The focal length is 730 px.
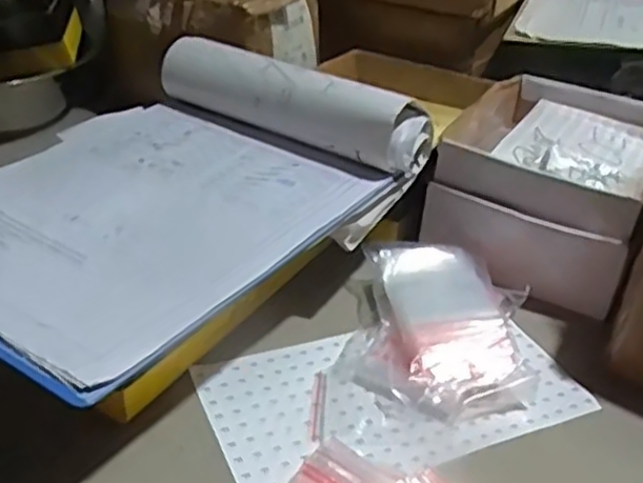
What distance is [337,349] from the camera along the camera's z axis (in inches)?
19.38

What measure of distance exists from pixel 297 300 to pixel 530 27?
466mm

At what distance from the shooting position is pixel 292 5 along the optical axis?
73.2 cm

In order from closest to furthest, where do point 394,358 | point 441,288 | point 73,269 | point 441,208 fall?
point 73,269 < point 394,358 < point 441,288 < point 441,208

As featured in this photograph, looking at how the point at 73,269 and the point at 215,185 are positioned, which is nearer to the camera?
the point at 73,269

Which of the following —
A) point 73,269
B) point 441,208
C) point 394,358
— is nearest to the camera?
point 73,269

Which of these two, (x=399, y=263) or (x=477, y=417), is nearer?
(x=477, y=417)

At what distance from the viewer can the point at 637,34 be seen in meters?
0.812

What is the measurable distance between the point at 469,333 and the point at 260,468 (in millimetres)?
160

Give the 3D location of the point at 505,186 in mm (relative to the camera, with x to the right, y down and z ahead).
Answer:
(137, -41, 543)

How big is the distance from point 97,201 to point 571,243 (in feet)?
1.099

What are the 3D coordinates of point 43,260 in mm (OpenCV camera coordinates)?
(-160, 11, 425)

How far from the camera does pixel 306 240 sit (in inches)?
17.80

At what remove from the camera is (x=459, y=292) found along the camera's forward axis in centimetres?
50.7

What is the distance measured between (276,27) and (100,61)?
19.4 cm

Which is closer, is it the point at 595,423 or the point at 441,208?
the point at 595,423

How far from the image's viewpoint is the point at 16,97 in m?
0.724

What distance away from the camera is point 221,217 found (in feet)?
1.560

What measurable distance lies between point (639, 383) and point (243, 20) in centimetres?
46.5

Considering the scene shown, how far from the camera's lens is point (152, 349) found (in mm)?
360

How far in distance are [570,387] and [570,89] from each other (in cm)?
34.6

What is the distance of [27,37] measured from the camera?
2.334ft

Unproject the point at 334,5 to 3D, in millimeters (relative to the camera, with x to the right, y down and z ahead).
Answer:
(14, -253, 797)
